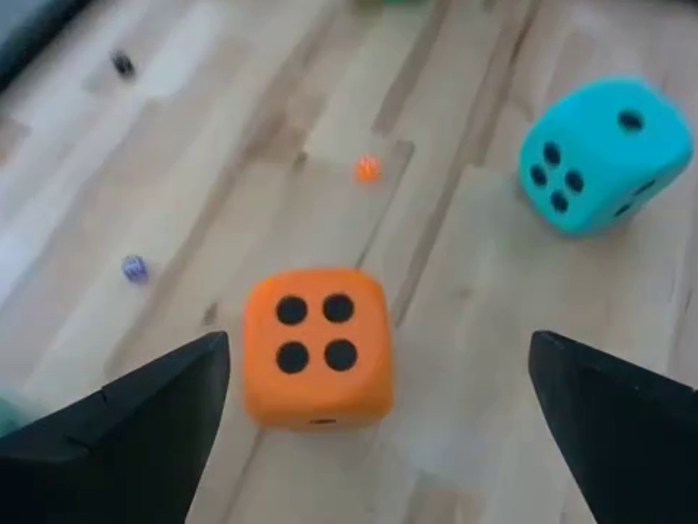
Input: Let me know the depth of point x=342, y=38. I need it in cm. Format: JSON
Output: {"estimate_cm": 45.1}
Input: Depth of point x=23, y=98 from the viewer, in cm? Format: JSON
Output: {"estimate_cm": 41.6}
Input: Is point x=644, y=40 farther from the camera than point x=388, y=272, or is it the other way around? Format: JSON
Output: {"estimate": "point x=644, y=40"}
Input: Measure the straight-line distance from point x=23, y=98 to point x=572, y=214. I need it in cm. Format: JSON
Output: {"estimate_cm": 47.2}
Input: Less than 90 cm between the lens and point x=362, y=219? Format: JSON
Output: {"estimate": true}
Input: Looking at this photo, what's the depth of point x=255, y=245, in cm? Format: JSON
Output: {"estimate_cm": 35.7}
Input: I'd like to know the distance between point x=342, y=38 and point x=644, y=40. I need it in cm. Format: JSON
Output: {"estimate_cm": 29.1}
